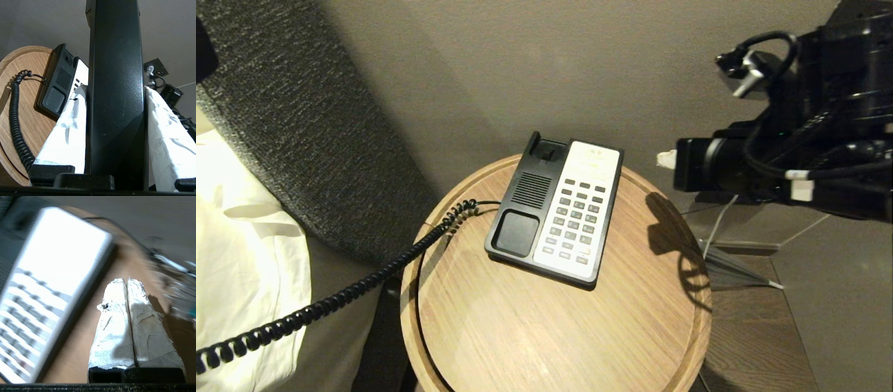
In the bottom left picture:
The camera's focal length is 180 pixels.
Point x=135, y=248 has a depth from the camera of 22 centimetres.
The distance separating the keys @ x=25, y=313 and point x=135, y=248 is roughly 15 centimetres.
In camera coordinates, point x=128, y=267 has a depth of 21 centimetres.
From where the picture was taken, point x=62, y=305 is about 19 centimetres away.
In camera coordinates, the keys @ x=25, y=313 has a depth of 21 centimetres.
